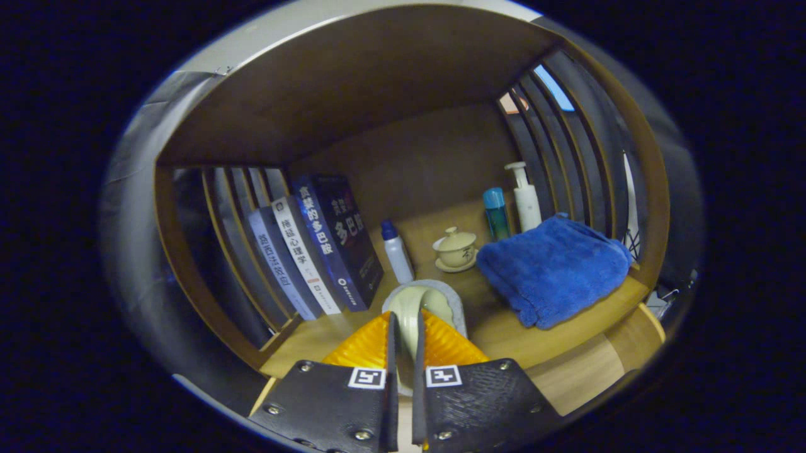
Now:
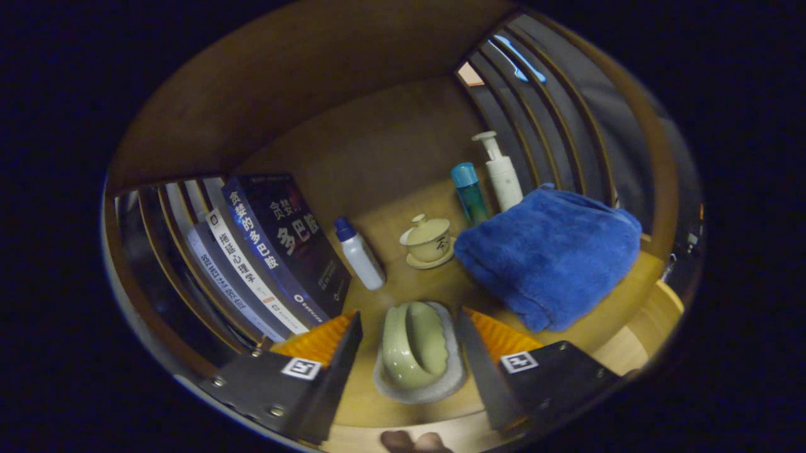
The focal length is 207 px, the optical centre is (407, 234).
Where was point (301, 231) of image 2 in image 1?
[351, 227]
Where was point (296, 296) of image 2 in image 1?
[340, 279]
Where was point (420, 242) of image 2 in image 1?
[450, 249]
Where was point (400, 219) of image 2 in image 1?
[434, 228]
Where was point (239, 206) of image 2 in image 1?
[307, 199]
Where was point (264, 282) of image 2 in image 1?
[314, 264]
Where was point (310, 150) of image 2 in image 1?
[366, 158]
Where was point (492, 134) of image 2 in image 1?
[522, 165]
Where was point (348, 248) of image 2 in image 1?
[389, 246]
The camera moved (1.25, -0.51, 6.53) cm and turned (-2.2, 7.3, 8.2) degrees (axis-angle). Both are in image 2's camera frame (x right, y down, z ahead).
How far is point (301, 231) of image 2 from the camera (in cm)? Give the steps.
In image 1: (351, 227)
Lens distortion: too large to triangulate
Estimated depth ≈ 28.7 cm
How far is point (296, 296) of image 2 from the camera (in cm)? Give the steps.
In image 1: (340, 279)
Lens distortion: too large to triangulate
Estimated depth ≈ 22.8 cm
